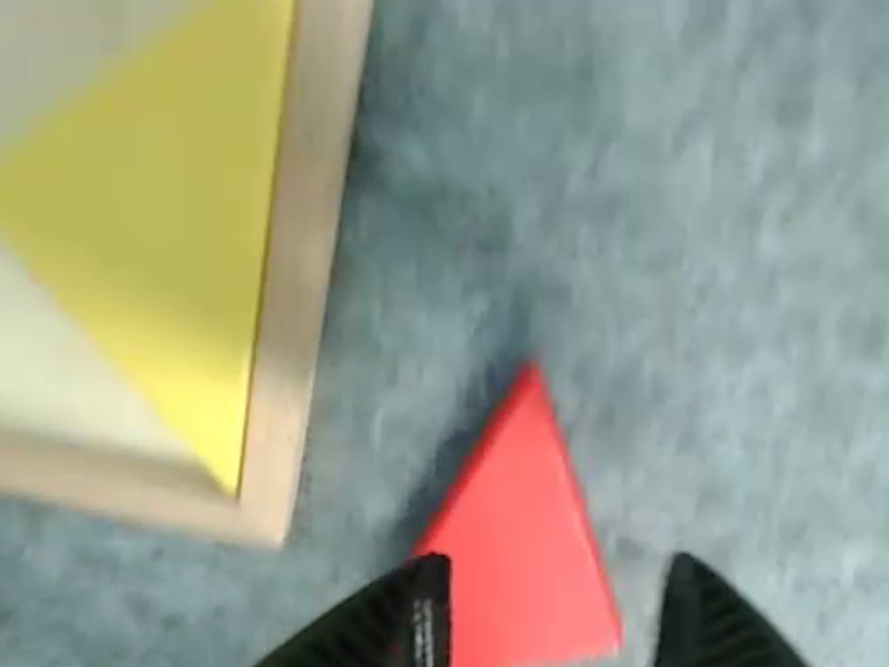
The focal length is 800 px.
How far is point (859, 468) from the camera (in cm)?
15.7
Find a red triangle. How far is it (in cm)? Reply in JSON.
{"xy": [532, 600], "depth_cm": 16.7}
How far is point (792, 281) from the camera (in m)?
0.141
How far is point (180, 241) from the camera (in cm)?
13.1
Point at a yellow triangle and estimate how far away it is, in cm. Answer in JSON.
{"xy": [130, 200], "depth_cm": 12.8}
